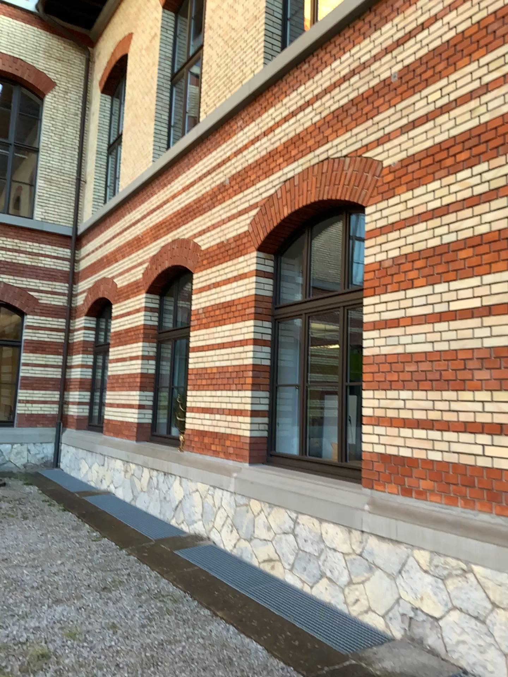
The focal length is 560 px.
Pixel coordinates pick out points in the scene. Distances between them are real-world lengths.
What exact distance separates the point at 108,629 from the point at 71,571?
4.09 ft

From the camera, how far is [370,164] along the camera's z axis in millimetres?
4773

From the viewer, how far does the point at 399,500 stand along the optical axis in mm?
4164

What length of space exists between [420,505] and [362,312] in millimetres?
1591

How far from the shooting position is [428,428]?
402 centimetres

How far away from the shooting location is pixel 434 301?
13.4 feet

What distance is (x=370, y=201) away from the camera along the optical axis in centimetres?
475

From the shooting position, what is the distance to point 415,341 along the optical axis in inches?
165

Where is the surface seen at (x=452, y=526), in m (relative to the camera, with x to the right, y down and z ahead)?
(1.33, 1.30, 3.76)

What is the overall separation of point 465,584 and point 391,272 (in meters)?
2.28

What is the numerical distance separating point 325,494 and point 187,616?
1447 millimetres

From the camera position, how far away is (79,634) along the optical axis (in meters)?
3.79

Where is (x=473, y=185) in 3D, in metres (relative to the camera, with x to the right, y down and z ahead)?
(1.53, -1.01, 3.90)

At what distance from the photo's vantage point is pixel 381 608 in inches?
161

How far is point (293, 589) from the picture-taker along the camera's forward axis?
15.3 feet

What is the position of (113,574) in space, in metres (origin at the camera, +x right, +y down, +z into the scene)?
(-1.23, 2.15, 4.98)

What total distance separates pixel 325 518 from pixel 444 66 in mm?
3645

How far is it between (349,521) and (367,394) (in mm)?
1011
